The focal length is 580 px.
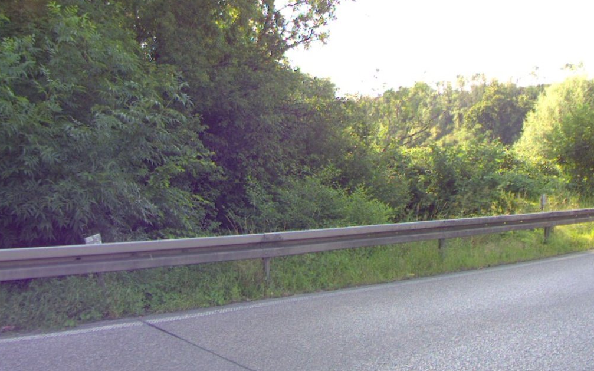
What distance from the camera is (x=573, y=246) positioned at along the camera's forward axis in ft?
42.9

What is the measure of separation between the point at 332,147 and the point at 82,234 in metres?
15.0

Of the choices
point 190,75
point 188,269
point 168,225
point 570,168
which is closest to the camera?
point 188,269

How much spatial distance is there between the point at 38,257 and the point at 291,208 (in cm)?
935

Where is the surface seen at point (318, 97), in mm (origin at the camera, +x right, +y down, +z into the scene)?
(666, -2936, 20476)

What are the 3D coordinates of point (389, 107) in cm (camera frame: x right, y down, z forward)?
(395, -335, 2677)

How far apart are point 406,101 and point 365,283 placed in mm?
19531

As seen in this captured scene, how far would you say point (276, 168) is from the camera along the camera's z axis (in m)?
18.3

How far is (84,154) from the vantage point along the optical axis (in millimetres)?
6952

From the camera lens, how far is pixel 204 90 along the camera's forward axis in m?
15.4

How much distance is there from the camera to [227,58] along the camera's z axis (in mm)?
19878

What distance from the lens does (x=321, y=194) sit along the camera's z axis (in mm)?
14756

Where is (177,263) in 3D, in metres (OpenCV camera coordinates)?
(-1.61, 1.01, 7.67)

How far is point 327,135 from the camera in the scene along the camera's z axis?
2236 centimetres

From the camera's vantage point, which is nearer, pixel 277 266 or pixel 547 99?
pixel 277 266

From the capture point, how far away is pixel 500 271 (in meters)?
9.63

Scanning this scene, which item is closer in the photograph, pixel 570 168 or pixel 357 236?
pixel 357 236

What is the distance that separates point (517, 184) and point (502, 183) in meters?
0.57

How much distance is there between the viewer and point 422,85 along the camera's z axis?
92.2ft

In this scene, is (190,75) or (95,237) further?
(190,75)

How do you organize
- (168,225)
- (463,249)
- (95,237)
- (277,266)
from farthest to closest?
1. (463,249)
2. (168,225)
3. (277,266)
4. (95,237)

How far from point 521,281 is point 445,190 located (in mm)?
17039

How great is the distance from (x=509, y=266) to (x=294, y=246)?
3.96 meters
